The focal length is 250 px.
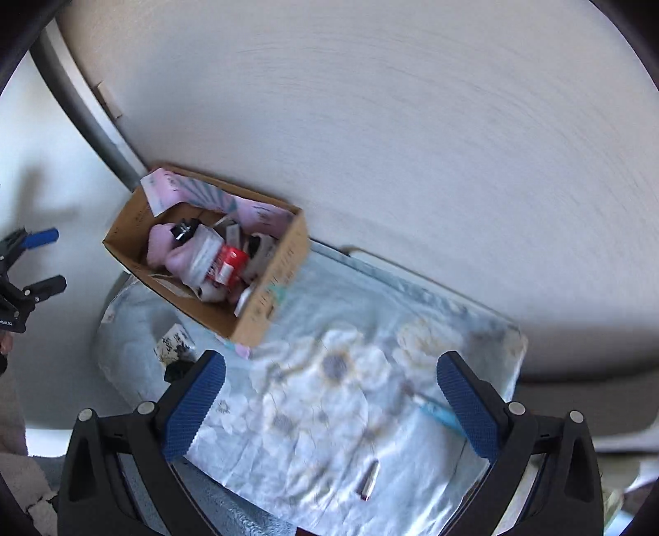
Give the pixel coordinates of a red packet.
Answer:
(229,262)

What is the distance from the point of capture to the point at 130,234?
342mm

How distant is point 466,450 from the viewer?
256 mm

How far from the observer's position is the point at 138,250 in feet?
1.184

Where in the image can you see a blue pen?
(437, 410)

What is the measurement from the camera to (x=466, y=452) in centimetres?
25.4

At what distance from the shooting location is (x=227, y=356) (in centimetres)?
30.4

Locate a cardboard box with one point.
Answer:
(272, 297)

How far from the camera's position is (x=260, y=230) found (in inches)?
13.97

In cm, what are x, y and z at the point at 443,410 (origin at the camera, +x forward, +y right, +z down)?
(28.2, 15.4, 18.1)

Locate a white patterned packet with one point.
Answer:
(175,342)

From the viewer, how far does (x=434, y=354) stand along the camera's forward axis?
0.316 metres

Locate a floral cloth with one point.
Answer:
(350,392)

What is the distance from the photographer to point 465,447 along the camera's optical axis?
261 mm

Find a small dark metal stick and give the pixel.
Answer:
(369, 483)
